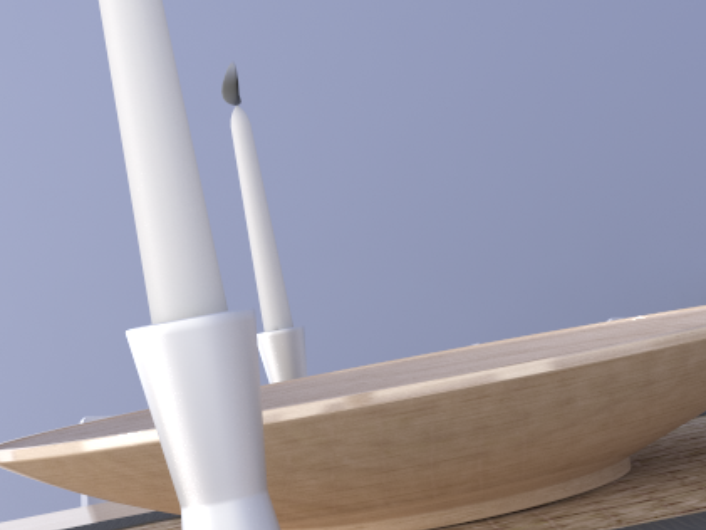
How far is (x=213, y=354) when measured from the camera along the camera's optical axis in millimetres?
465

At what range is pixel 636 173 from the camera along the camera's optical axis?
3099mm

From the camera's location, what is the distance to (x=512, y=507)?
758mm

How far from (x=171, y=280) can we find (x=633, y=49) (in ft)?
9.05

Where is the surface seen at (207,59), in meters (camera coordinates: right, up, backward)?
(-0.29, 0.42, -3.10)

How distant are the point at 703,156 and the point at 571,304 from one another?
422 millimetres

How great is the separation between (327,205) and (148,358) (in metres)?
2.62

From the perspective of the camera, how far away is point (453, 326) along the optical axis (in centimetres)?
308

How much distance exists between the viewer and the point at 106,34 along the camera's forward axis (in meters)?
0.48

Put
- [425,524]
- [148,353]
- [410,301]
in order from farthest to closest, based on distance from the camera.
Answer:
[410,301]
[425,524]
[148,353]

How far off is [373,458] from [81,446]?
0.13 m

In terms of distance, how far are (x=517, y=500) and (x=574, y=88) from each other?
2430mm

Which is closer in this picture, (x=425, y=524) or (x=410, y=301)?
(x=425, y=524)

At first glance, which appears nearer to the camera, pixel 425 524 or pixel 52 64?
pixel 425 524

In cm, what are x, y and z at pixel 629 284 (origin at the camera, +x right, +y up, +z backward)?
(58, -4, -309)

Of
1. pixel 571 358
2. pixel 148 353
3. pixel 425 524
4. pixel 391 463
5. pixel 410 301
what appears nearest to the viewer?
pixel 148 353

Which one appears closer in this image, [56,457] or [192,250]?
[192,250]

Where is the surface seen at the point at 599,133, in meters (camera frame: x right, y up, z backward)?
(0.52, 0.28, -3.10)

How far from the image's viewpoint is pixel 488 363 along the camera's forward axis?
1079mm

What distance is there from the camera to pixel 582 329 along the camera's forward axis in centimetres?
107

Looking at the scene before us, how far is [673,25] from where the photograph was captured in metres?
3.12

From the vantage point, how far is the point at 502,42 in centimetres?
311

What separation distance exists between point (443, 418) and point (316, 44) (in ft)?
8.28
